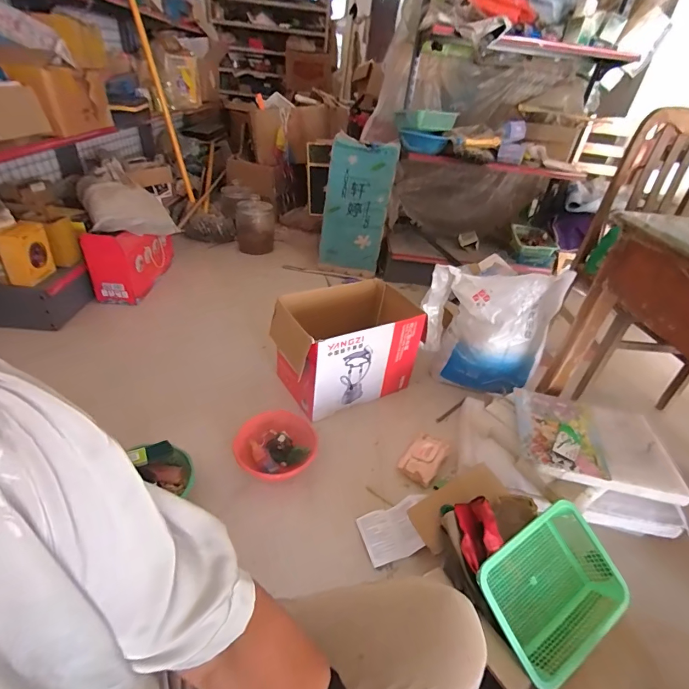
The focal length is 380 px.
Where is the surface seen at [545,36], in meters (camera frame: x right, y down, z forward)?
(0.901, -1.385, 1.717)

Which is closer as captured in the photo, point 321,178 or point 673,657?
point 673,657

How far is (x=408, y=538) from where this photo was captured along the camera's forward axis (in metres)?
0.96

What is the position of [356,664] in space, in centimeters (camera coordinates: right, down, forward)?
(1.1, 29.7, 35.4)

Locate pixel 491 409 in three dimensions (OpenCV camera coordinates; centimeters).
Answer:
(44.6, 19.8, 116.1)

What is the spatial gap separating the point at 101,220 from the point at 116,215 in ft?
0.21

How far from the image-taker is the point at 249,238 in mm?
2496

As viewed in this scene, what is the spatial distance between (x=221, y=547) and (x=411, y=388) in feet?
4.12

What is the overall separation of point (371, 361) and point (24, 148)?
151.3cm

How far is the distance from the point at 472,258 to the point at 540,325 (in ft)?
3.67

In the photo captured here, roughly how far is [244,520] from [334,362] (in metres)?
0.49

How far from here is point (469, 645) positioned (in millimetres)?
360

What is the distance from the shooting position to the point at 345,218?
2.10 metres

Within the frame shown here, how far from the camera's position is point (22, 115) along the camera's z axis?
134.1 centimetres

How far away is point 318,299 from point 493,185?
66.56 inches

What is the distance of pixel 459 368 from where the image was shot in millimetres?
1412

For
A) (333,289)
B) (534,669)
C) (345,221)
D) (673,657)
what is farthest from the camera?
(345,221)

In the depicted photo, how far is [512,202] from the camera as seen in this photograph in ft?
8.12

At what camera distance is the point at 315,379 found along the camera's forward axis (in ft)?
3.86

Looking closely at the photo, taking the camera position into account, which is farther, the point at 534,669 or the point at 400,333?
the point at 400,333

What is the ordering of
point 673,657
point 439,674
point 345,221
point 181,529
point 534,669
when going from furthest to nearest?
point 345,221
point 673,657
point 534,669
point 439,674
point 181,529

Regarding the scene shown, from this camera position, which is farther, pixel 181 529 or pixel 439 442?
pixel 439 442

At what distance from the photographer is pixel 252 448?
1.11 meters
